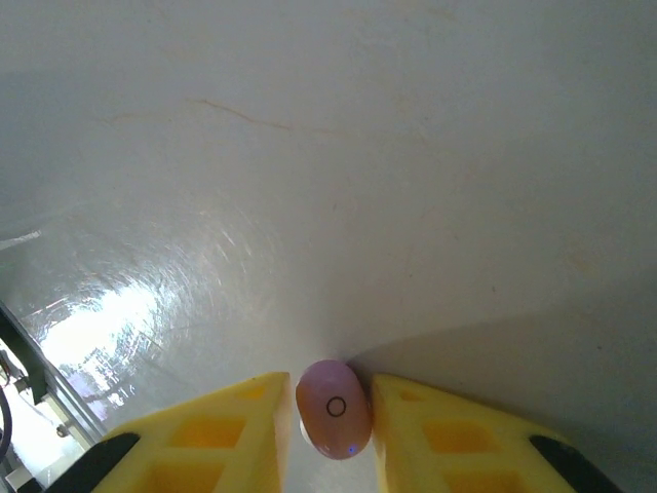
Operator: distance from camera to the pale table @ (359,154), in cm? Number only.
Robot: 6.9
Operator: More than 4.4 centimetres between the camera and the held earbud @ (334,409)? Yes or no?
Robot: yes
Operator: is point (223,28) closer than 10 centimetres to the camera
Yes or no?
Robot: yes
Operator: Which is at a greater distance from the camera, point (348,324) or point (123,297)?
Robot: point (123,297)
